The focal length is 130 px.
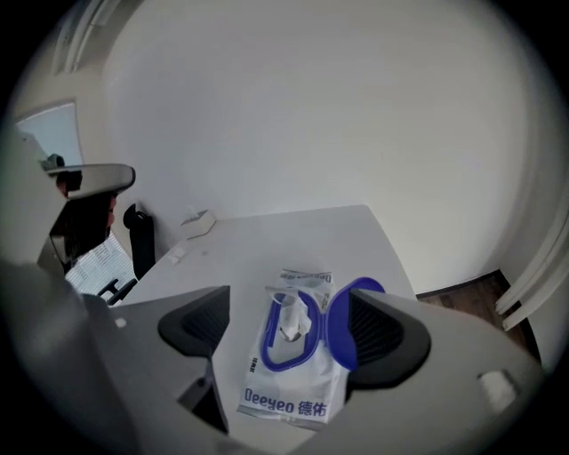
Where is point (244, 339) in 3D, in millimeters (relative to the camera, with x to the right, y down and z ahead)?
(-63, 170, 158)

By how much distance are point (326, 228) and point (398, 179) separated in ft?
0.928

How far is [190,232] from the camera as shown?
1.583 feet

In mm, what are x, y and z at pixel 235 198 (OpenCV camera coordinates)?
(-203, -103, 504)

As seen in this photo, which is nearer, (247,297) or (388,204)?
(247,297)

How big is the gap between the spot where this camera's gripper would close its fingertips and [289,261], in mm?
178

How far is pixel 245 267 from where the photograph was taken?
29.5 cm

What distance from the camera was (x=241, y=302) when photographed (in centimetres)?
21.6

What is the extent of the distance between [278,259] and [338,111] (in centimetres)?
41.4

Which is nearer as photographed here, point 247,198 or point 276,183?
point 276,183

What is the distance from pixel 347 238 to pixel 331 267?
9.9 centimetres

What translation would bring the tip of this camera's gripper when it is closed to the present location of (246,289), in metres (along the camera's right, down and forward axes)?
(-0.071, 0.073, 0.134)

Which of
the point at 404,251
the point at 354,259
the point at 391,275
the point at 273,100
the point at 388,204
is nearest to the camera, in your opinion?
the point at 391,275

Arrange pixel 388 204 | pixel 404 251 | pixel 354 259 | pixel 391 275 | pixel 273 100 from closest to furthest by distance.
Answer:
pixel 391 275, pixel 354 259, pixel 273 100, pixel 388 204, pixel 404 251

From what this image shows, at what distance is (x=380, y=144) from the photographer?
298mm

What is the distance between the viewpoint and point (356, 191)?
15.32 inches

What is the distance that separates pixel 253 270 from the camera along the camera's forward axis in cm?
28.0

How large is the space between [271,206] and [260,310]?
0.359 m

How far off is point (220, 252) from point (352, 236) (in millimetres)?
360

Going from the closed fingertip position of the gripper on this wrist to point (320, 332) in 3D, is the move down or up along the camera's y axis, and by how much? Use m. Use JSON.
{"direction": "down", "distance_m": 0.067}

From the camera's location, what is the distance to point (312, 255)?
0.931ft

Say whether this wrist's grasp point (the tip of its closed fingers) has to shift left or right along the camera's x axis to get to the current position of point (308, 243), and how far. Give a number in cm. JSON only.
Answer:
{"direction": "right", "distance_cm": 6.1}

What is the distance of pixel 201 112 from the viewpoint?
1.119ft

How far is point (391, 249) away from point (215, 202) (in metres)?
0.623

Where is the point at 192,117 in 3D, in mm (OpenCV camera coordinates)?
(-348, -396, 354)

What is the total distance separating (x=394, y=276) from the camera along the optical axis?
0.182 meters

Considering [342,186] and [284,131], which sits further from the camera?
[342,186]
